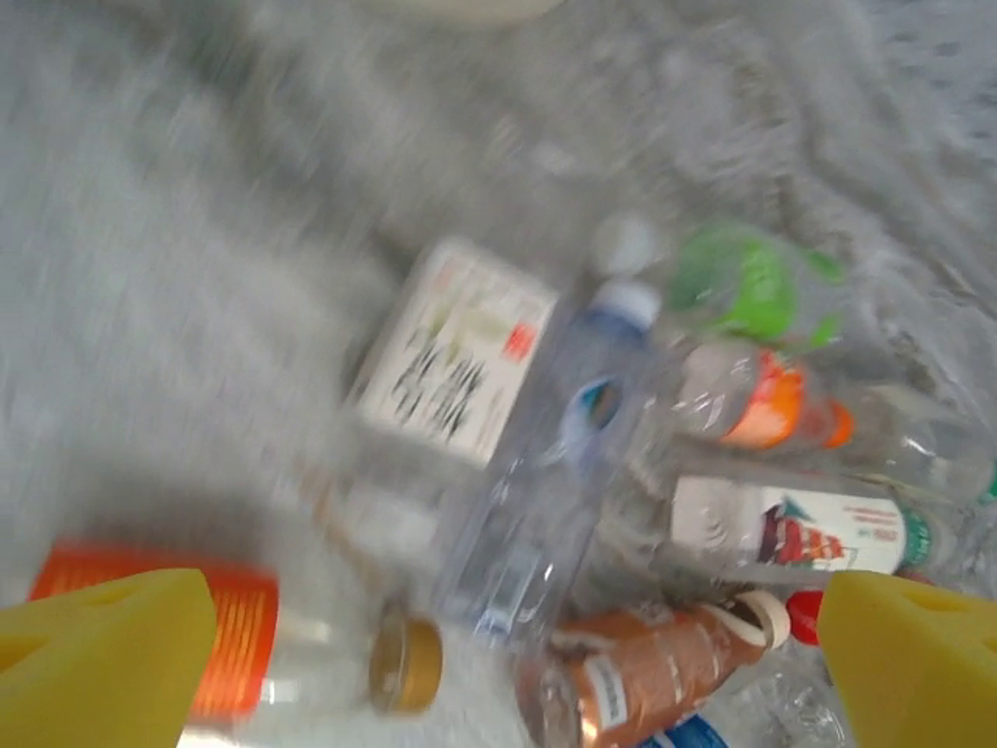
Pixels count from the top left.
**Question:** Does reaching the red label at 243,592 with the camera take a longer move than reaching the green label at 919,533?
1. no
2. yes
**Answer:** 1.

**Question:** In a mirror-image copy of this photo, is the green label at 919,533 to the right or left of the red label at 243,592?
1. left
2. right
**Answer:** 1.

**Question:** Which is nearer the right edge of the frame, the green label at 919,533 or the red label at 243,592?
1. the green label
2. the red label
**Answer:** 1.

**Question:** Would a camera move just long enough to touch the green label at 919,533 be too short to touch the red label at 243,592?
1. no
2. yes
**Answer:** 1.

